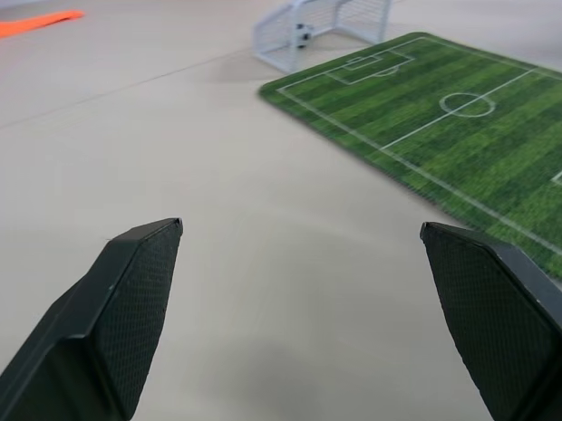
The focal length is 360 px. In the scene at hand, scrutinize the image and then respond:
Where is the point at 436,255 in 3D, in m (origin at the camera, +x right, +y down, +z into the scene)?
(0.042, 0.012, 0.096)

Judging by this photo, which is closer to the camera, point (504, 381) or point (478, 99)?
point (504, 381)

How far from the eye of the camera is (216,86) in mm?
304

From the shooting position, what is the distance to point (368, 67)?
304 mm

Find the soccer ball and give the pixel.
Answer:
(301,36)

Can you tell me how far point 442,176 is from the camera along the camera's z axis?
19.3 cm

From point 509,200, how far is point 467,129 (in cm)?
6.7

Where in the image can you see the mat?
(440,119)

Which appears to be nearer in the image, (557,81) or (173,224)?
(173,224)

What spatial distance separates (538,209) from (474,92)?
126 millimetres

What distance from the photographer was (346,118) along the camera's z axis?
244 millimetres

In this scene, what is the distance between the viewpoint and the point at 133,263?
69mm

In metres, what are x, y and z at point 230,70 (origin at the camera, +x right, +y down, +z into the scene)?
(-0.046, -0.130, 0.328)

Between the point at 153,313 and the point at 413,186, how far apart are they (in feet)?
0.49

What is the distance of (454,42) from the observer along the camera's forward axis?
338 mm

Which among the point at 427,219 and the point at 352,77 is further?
the point at 352,77

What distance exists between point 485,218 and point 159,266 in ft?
0.50

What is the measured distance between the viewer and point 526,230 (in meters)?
0.16

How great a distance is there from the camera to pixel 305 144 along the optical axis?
0.754ft
